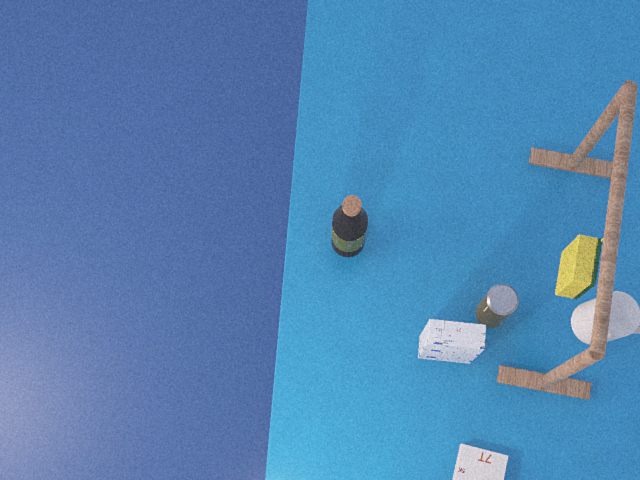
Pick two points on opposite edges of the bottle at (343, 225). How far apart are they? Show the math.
Physical span ≈ 5.6 cm
Endpoints: (332, 225), (366, 226)
Span in pixels = √((366 − 332)² + (226 − 225)²) = 34 px
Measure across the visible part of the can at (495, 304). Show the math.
Physical span ≈ 4.9 cm
Endpoints: (486, 295), (507, 316)
Span in pixels = √((507 − 486)² + (316 − 295)²) = 30 px
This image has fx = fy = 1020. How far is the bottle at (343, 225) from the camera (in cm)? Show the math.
Depth = focal length × physical span ÷ span in pixels = 1020 × 5.6 ÷ 34 = 168.0 cm
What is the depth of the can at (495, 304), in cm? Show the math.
Depth = focal length × physical span ÷ span in pixels = 1020 × 4.9 ÷ 30 = 166.6 cm
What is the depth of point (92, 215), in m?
2.487
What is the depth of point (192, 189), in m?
2.504
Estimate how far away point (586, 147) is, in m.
1.764
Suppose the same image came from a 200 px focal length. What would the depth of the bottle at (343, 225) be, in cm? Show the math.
Depth = focal length × physical span ÷ span in pixels = 200 × 5.6 ÷ 34 = 32.9 cm
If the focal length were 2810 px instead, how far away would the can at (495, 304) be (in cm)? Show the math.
Depth = focal length × physical span ÷ span in pixels = 2810 × 4.9 ÷ 30 = 459.0 cm
